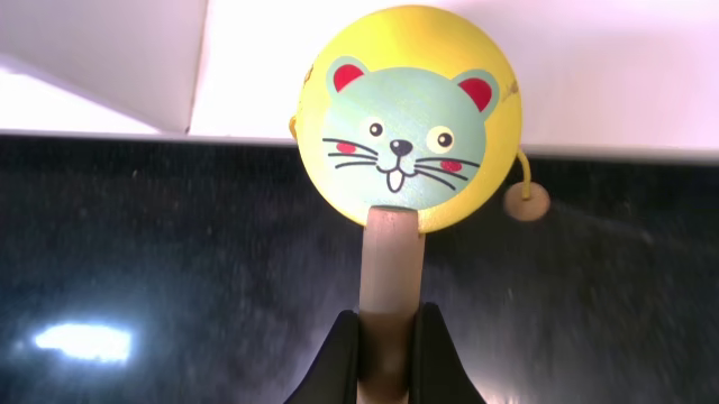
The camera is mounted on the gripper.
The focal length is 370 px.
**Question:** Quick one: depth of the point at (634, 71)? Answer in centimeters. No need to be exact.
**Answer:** 14 cm

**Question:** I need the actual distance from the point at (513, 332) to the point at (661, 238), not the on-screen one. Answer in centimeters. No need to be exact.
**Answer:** 10 cm

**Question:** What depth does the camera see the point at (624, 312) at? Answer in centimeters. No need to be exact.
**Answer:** 21 cm

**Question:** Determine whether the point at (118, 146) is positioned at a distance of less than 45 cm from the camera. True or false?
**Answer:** True

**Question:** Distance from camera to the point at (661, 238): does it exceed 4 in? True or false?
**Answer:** True

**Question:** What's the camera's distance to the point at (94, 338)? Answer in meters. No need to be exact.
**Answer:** 0.27 m

